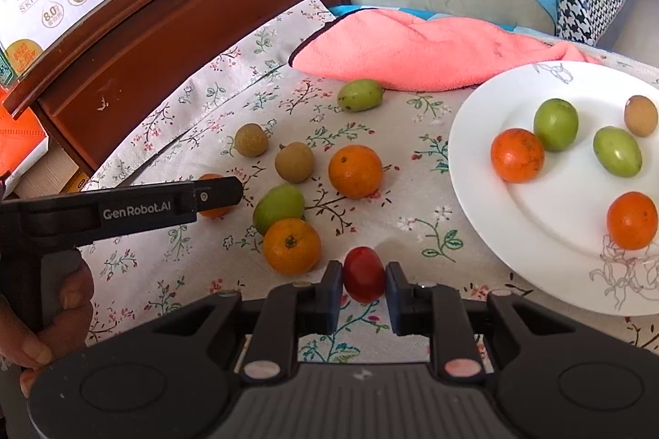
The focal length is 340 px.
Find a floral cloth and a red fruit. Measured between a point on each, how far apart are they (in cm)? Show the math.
Floral cloth: pixel (413, 221), depth: about 19.2 cm
Red fruit: pixel (365, 281), depth: about 13.3 cm
Difference in the image plane: about 3.4 cm
Depth difference = 19.2 - 13.3 = 5.9 cm
Straight-line distance = sqrt(difference in the image plane^2 + depth difference^2) = sqrt(3.4^2 + 5.9^2) = 6.8 cm
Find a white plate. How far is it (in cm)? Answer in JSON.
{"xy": [545, 225], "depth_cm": 16.3}
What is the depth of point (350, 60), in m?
0.301
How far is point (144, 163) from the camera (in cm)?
33.3
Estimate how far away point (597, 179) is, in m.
0.172
